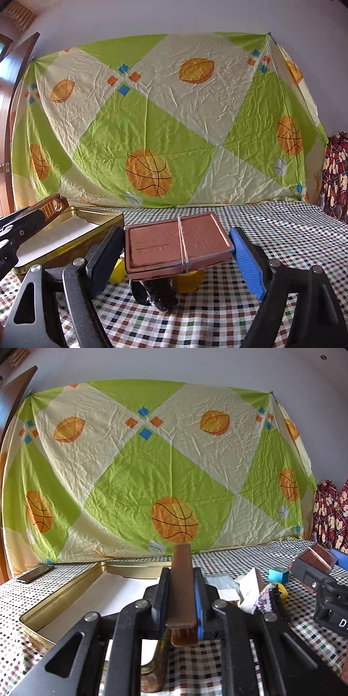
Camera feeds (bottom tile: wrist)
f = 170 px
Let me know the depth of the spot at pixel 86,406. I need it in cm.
Around 45.6 centimetres
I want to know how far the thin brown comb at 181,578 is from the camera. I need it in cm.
Around 10.5 centimetres
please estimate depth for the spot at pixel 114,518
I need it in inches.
Around 20.4 inches
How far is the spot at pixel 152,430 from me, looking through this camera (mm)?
Around 510 millimetres
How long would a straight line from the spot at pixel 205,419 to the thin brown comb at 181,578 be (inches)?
Around 24.7 inches
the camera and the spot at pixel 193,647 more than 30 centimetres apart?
No
